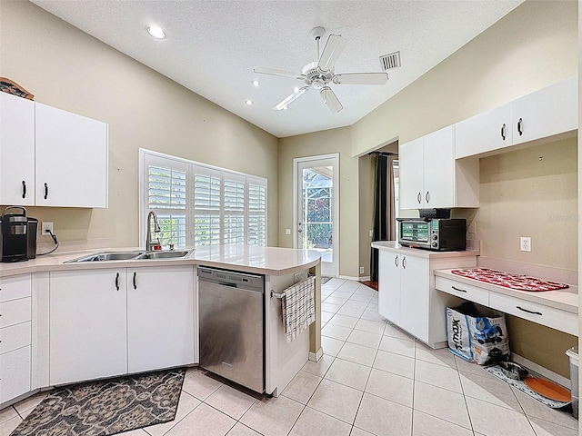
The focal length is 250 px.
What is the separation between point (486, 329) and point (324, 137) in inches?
163

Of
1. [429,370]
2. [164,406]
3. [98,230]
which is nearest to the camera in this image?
[164,406]

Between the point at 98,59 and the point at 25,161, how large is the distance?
1337 millimetres

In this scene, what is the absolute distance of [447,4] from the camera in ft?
6.73

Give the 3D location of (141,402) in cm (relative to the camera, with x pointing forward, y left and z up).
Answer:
(166, 100, -124)

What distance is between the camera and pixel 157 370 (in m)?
1.95

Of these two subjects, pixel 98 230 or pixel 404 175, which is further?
pixel 404 175

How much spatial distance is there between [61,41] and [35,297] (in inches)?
87.7

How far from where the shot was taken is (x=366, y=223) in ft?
16.3

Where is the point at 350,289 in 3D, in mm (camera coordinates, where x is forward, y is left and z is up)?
(4305, -1032, -1237)

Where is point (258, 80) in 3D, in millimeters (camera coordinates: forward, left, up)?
(3217, 418, 1784)

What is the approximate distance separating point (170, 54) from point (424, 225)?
3273 mm

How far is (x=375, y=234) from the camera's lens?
5.04 metres

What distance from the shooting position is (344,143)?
16.2 feet

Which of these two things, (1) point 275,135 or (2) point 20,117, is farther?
(1) point 275,135

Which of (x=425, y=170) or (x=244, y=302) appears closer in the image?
(x=244, y=302)

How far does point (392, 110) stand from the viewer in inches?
145

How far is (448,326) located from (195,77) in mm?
3969

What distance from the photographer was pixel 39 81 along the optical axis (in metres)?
2.10

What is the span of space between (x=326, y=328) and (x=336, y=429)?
4.53 feet

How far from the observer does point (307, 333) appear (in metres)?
2.18

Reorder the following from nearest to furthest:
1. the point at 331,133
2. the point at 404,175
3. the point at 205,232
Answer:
the point at 404,175, the point at 205,232, the point at 331,133

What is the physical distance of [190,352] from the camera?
200 cm
